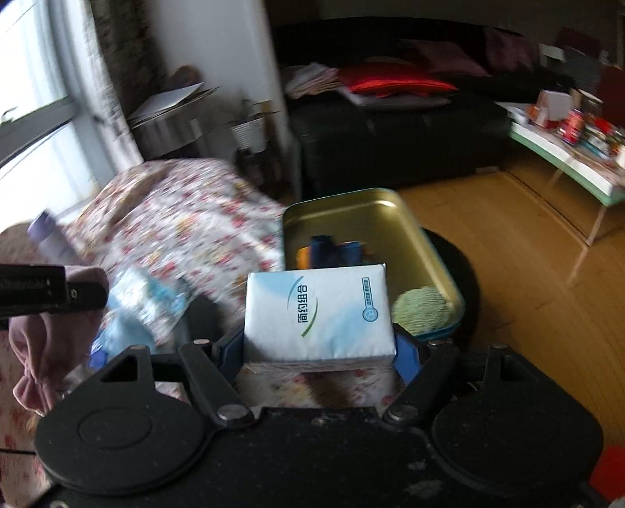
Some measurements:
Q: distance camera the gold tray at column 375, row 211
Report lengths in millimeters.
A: Its depth is about 491 mm.
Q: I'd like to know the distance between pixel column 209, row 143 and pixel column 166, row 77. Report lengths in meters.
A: Approximately 0.413 m.
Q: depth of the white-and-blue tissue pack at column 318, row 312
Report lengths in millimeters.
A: Approximately 135 mm.
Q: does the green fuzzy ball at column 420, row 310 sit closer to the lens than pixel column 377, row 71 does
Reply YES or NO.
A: YES.
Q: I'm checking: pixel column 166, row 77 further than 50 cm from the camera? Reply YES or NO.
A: YES.
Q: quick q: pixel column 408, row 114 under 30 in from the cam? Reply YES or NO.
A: NO.
